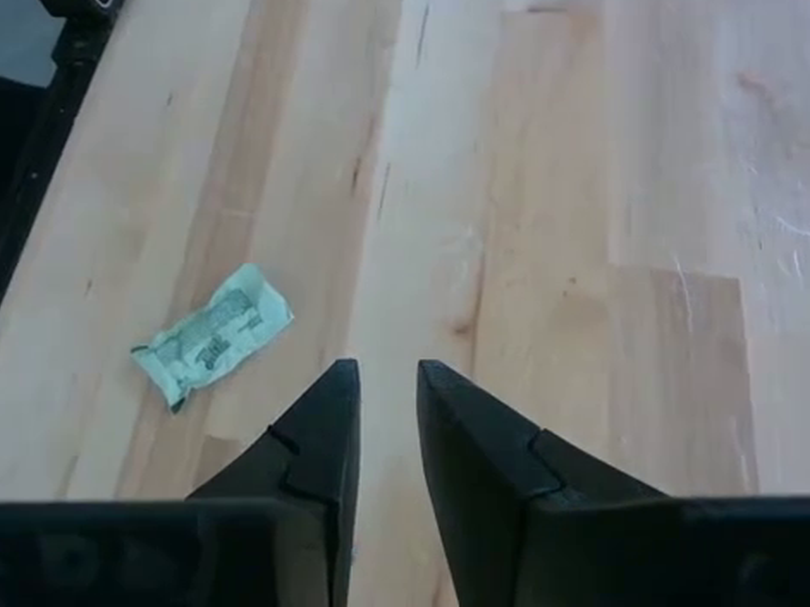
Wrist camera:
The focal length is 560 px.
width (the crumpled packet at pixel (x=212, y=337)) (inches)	1
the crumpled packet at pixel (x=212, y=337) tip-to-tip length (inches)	2
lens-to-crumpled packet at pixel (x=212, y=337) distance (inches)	8
